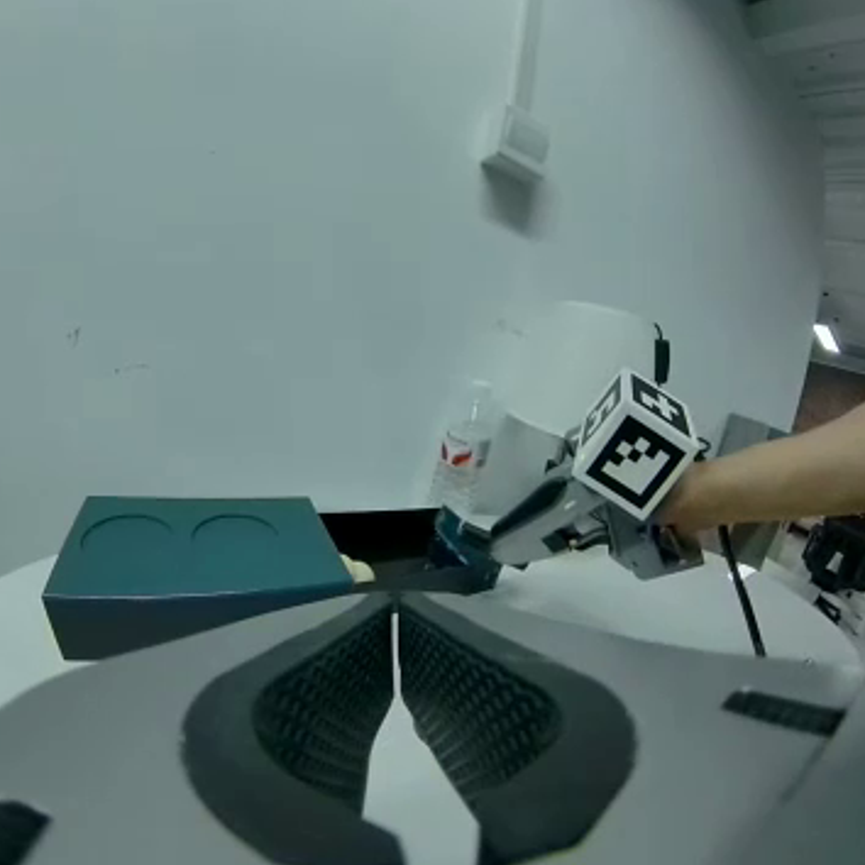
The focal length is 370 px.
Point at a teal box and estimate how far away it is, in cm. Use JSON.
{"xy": [150, 573], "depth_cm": 24.6}
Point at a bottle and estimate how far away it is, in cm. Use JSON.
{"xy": [465, 450], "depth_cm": 50.6}
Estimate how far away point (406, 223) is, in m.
0.450
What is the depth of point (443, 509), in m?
0.515
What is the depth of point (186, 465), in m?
0.442
